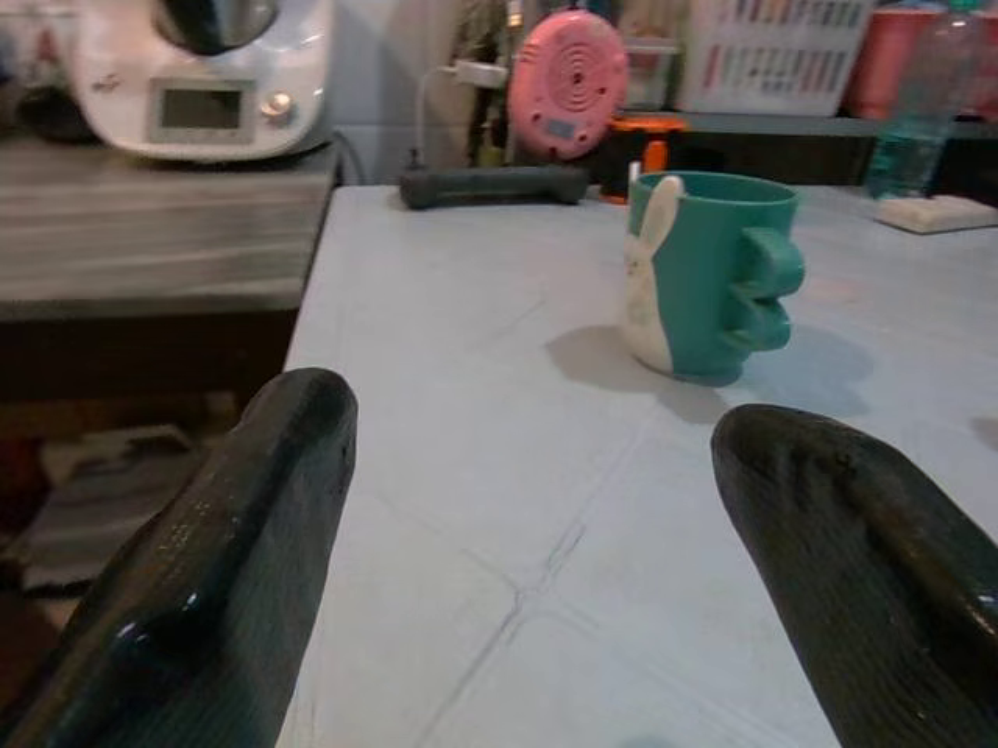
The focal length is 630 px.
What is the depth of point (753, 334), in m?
0.284
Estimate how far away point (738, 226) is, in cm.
27.6
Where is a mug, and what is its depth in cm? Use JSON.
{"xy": [705, 271], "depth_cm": 28.7}
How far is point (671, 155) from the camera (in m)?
0.673
